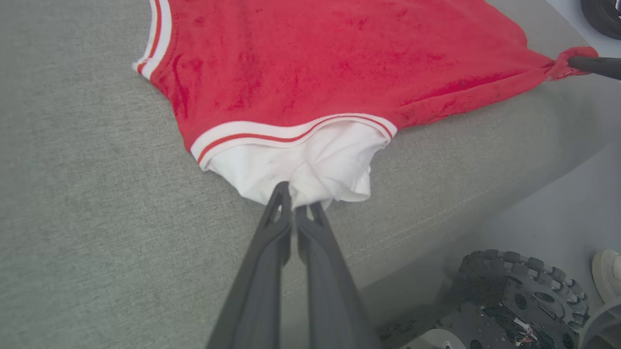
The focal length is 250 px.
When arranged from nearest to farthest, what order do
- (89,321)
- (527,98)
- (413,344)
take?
1. (89,321)
2. (527,98)
3. (413,344)

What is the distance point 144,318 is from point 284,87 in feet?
0.613

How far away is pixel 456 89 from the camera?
10.47 inches

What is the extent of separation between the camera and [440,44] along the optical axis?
0.936 feet

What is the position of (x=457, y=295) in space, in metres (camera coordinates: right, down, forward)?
(0.271, 0.222, 0.465)

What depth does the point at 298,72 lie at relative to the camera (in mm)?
221

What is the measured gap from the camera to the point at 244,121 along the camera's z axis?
18.1cm

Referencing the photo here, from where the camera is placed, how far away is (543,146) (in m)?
0.299

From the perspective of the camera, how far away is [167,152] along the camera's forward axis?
6.65 inches

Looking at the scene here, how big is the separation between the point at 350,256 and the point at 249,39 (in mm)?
202

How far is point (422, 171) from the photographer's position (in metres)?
0.234

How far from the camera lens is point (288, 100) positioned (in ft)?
0.683

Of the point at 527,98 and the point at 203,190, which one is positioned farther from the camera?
the point at 527,98

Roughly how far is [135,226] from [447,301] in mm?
501

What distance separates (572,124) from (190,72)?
0.463m

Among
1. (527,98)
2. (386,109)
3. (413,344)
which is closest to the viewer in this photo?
(386,109)

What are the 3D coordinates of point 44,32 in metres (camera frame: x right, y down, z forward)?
(-0.208, -0.111, 0.179)

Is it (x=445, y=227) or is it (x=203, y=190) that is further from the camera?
(x=445, y=227)

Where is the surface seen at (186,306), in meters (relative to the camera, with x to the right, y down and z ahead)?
(-0.075, 0.080, 0.150)

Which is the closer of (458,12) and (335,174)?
(335,174)

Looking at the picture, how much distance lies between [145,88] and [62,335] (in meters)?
0.161

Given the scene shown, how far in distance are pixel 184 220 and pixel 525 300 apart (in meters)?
0.555

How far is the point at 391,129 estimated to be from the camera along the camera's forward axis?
193mm
